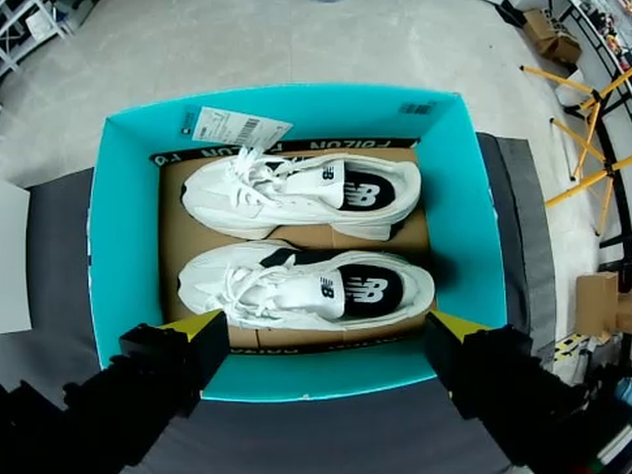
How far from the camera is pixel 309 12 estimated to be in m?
1.334

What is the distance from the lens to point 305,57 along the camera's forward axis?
4.193 ft

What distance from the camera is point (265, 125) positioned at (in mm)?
295

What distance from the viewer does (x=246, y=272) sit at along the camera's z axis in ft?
0.911

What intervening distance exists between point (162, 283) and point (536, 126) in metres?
2.132

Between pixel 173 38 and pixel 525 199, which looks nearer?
pixel 525 199

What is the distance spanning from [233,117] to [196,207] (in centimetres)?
11.6

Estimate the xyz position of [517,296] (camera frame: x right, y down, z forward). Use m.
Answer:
(0.346, 0.111, 0.373)

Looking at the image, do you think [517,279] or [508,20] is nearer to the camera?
[517,279]

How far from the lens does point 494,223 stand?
0.738ft

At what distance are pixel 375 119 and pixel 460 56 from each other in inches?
68.27

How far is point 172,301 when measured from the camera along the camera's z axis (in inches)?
13.54

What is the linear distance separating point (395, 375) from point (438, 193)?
231mm

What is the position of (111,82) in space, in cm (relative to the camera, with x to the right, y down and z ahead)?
(-137.9, -97.5, 121.4)

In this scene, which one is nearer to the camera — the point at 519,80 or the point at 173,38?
the point at 173,38

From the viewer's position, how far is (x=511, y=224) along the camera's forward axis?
391mm

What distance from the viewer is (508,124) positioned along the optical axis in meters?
1.296

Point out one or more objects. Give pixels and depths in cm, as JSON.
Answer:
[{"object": "shoebox", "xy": [127, 248], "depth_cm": 26.9}]
